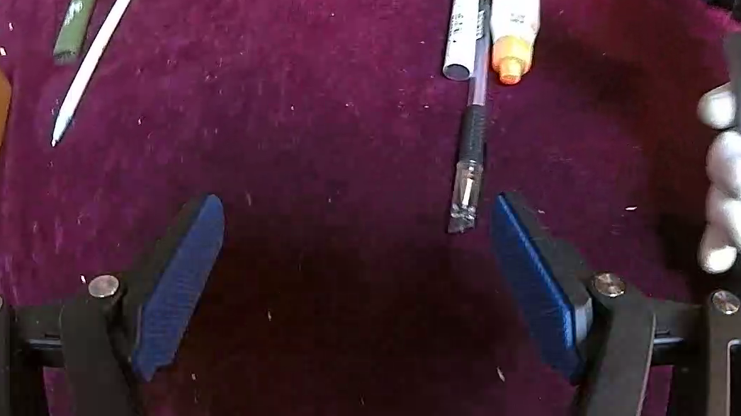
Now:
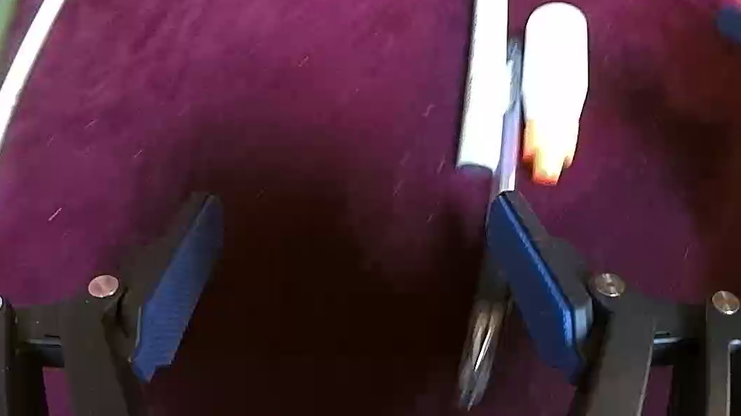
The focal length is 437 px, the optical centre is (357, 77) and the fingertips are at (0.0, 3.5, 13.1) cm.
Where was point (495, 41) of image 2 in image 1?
out of view
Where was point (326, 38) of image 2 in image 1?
[346, 4]
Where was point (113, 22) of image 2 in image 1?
out of view
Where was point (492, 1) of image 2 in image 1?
out of view
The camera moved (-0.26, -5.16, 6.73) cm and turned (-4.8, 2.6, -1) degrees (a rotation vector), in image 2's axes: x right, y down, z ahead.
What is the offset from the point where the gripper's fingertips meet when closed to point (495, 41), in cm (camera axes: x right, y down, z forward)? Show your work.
Match in image 1: out of view, so can't triangulate
Depth by eye ≈ 18.0 cm
Right of the camera ≈ 5.9 cm
Down from the camera ≈ -1.6 cm
From the fingertips = (right, down, depth) − fingertips = (5.9, -1.6, 18.0) − (0.0, 3.5, 13.1) = (5.9, -5.1, 4.9) cm
Between the fingers? no
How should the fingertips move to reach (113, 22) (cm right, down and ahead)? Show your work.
Match in image 1: out of view, so can't triangulate
Depth by eye ≈ 19.5 cm
Right of the camera ≈ -12.3 cm
Down from the camera ≈ -2.8 cm
From the fingertips = (right, down, depth) − fingertips = (-12.3, -2.8, 19.5) − (0.0, 3.5, 13.1) = (-12.3, -6.3, 6.4) cm
Between the fingers? no
